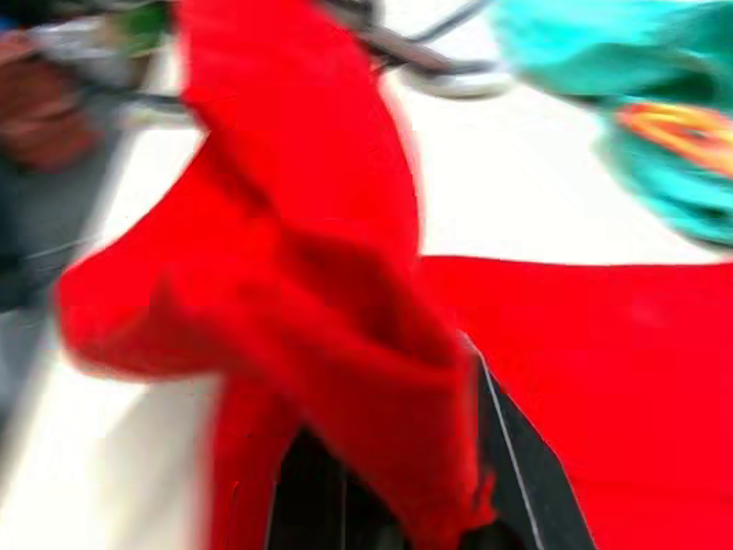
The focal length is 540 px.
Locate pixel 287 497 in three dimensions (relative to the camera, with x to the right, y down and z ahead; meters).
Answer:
(-0.009, 0.025, 0.061)

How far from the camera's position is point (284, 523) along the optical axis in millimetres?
58

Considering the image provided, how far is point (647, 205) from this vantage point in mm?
276

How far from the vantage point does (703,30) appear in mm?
311

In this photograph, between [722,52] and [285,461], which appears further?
[722,52]

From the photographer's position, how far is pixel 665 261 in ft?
0.80

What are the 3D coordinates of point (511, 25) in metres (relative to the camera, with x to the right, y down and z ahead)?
(0.126, -0.216, 0.463)

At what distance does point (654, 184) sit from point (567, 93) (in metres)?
0.13

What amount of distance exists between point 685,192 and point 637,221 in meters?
0.04

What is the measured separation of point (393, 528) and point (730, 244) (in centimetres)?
25.1

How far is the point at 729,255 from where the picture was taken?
0.786ft

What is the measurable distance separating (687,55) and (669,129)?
5.2cm

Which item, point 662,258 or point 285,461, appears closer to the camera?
point 285,461

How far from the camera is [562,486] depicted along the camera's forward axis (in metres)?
0.06

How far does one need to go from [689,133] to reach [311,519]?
1.072 feet

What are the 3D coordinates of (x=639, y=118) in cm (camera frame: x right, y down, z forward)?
(16.8, -9.6, 32.7)

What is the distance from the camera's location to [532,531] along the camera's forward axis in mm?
56

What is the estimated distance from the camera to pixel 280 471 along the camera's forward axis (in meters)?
0.06

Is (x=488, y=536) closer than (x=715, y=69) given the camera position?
Yes

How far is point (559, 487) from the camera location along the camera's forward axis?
0.206 feet
